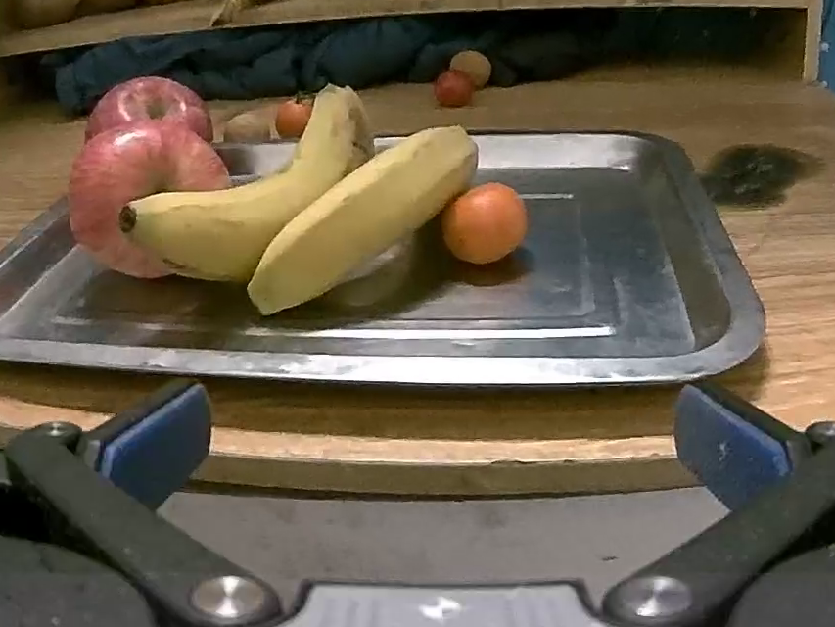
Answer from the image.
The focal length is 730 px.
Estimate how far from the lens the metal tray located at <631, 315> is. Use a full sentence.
The metal tray located at <631, 315> sits 238 mm from the camera.
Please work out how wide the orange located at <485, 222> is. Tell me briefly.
Measured across, the orange located at <485, 222> comes to 33 mm.
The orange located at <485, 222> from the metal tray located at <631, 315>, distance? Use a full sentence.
The straight-line distance between the orange located at <485, 222> and the metal tray located at <631, 315> is 64 mm.
